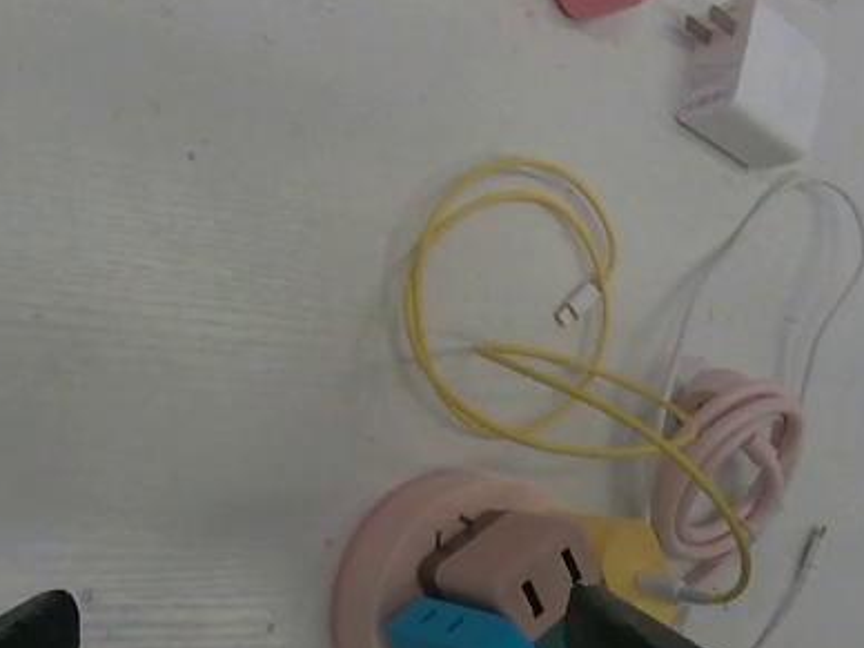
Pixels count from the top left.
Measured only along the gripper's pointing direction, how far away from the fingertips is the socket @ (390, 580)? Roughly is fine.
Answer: 0.08 metres.
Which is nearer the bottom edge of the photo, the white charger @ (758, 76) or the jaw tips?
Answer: The jaw tips.
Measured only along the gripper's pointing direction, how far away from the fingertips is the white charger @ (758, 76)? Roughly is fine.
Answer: 0.28 metres.
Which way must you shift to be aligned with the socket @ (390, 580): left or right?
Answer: Right.
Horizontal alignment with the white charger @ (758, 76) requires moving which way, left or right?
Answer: Right.
